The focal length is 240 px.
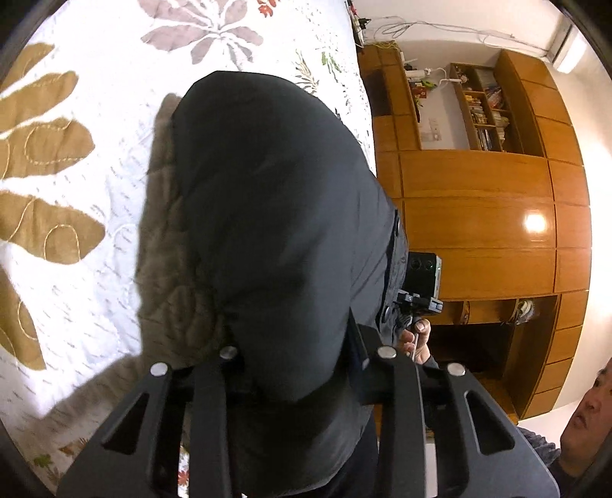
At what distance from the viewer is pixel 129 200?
0.09 metres

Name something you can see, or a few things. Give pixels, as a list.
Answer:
- floral quilt [95,268]

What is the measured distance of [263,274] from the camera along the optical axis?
0.09 meters

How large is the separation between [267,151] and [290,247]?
41mm

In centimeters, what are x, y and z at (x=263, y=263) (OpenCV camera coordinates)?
(-1.7, 0.4, 8.9)

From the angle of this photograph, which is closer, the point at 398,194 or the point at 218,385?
the point at 218,385

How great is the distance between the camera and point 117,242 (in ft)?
0.28

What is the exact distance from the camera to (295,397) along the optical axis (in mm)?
87

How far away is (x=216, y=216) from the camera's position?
0.316ft

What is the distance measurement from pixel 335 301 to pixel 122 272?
0.328 feet

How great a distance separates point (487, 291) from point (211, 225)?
74.13 inches

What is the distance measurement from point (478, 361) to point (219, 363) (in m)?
2.54

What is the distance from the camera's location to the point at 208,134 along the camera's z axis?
0.09 m

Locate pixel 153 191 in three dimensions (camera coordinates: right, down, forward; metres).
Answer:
(-0.082, -0.033, 0.103)

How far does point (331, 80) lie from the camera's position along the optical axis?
0.32 meters

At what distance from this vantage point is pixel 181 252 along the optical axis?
12.0 centimetres

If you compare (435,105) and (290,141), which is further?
(435,105)

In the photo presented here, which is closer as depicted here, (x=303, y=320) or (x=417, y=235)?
(x=303, y=320)
